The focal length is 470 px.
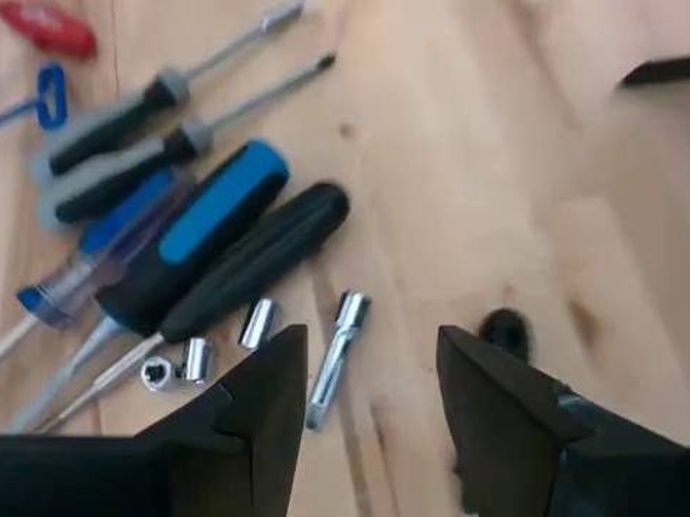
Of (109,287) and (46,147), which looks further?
(46,147)

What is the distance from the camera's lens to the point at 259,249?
9.14 inches

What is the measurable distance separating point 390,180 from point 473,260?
0.067 m

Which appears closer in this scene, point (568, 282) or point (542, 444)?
point (542, 444)

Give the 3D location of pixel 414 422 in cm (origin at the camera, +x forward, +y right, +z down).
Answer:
(22.8, 3.4, 8.1)

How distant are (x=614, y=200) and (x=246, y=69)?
0.786 feet

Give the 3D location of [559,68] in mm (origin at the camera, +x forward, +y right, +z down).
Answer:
(305, 139, -124)

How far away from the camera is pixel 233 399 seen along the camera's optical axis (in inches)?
2.66

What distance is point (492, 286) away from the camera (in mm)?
253

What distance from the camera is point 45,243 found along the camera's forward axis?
257mm

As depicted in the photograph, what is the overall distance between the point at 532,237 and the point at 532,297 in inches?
1.39

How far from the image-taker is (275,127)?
287 mm

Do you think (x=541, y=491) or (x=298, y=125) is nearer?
(x=541, y=491)

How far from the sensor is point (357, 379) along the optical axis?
0.771 ft

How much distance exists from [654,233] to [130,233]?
0.286 m

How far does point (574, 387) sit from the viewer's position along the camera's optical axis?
0.235m

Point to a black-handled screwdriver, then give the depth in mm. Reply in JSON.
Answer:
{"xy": [246, 259], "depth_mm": 231}

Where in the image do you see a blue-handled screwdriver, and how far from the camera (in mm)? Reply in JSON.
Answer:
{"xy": [193, 229], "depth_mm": 229}

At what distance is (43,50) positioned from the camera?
30.6 centimetres
